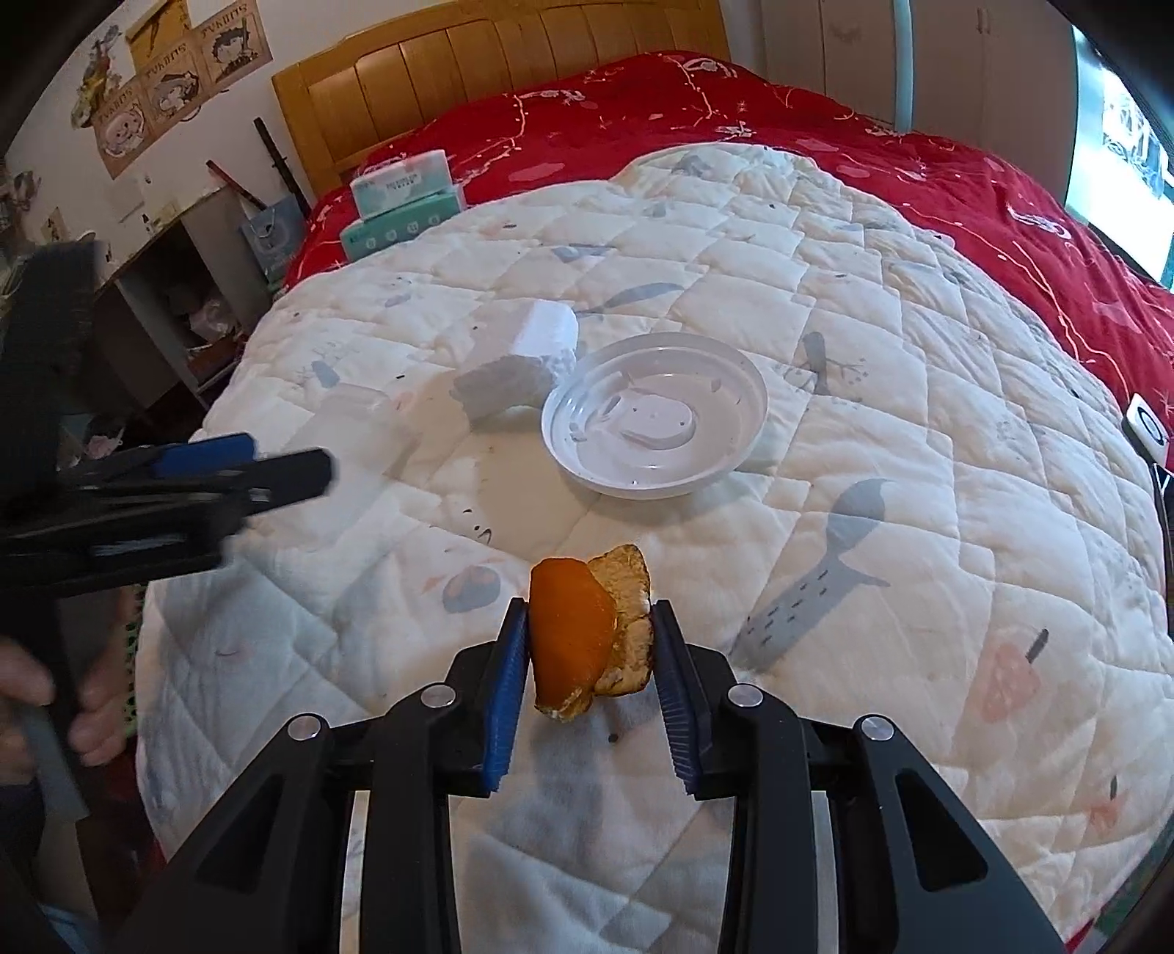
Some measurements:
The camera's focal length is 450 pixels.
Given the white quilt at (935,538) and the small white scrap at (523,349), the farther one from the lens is the small white scrap.
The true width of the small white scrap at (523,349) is 2.2 inches.
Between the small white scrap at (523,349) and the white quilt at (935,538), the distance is 7.1 inches.
